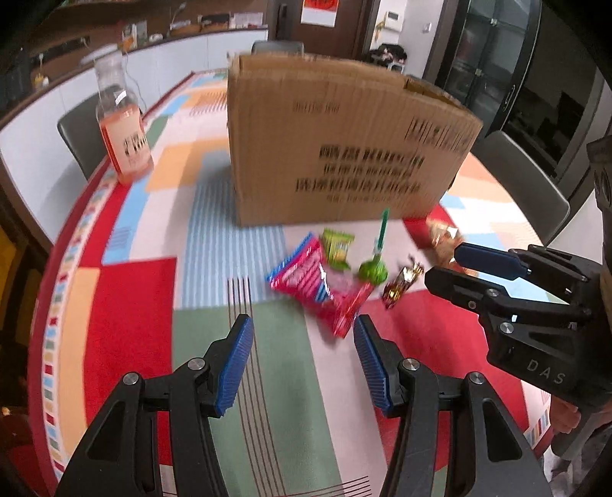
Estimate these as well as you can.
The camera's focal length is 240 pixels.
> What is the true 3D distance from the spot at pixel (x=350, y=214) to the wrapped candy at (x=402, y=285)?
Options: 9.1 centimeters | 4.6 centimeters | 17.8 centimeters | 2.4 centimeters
9.1 centimeters
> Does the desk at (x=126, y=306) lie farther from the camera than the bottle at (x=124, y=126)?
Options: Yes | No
No
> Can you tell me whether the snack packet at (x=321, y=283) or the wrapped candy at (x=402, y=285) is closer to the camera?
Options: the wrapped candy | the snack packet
the snack packet
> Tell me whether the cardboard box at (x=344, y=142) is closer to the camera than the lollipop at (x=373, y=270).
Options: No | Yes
Yes
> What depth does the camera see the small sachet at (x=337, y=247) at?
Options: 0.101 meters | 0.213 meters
0.213 meters
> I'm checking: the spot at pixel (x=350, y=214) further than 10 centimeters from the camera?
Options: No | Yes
Yes
